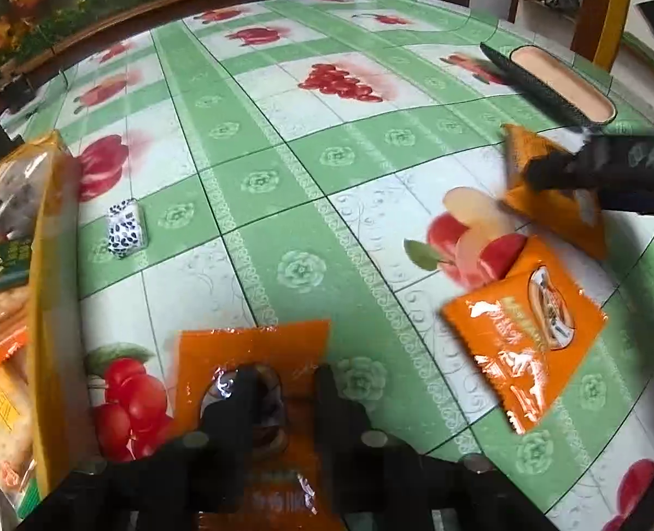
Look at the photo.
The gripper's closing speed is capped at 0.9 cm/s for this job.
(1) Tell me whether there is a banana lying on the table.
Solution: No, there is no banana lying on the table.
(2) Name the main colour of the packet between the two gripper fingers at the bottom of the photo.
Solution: The packet is mainly orange.
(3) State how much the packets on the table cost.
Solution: Can't tell from the photo.
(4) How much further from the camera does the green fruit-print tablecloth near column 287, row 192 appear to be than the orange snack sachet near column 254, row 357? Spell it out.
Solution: seven centimetres
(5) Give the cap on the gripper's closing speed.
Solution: 0.9 cm/s
